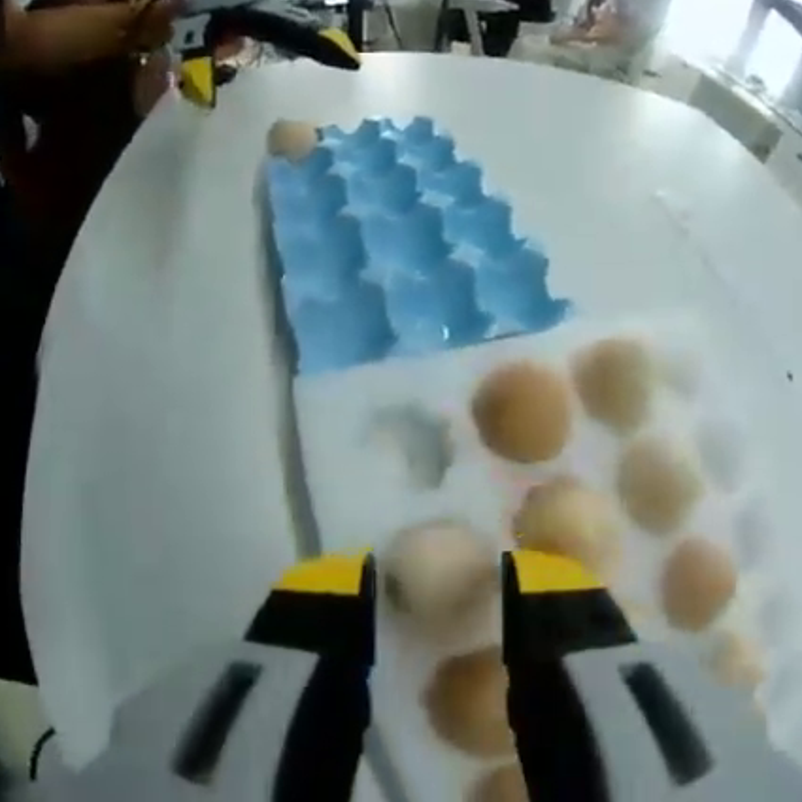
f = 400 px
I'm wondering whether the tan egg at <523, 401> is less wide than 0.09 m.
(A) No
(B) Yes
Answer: (B)
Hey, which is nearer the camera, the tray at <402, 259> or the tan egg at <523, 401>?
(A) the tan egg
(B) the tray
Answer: (A)
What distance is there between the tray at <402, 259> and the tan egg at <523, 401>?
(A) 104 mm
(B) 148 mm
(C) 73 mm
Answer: (A)
